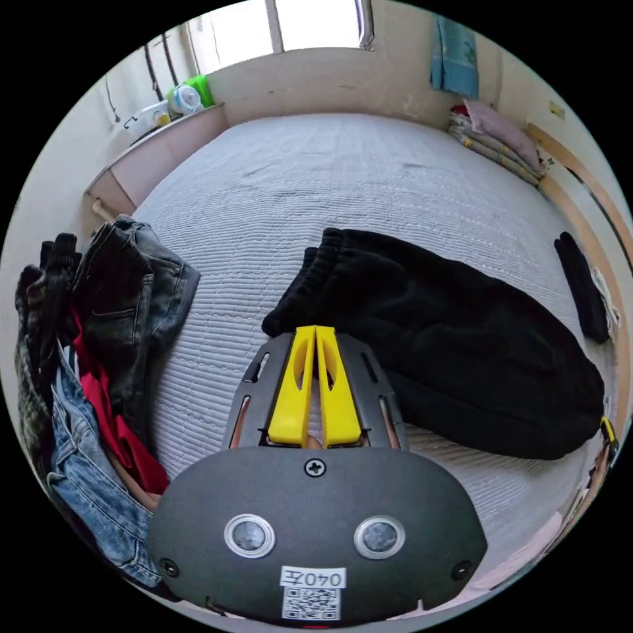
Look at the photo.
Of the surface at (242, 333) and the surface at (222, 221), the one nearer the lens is the surface at (242, 333).
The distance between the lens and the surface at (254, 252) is 0.326 m.
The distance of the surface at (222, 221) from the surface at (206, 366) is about 0.343 m.
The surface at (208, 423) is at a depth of 0.214 m.
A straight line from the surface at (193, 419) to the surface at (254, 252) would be 0.304 m long.
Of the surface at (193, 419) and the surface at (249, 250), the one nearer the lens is the surface at (193, 419).
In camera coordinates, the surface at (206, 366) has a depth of 0.247 m.
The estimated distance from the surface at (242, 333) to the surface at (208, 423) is 0.144 m.
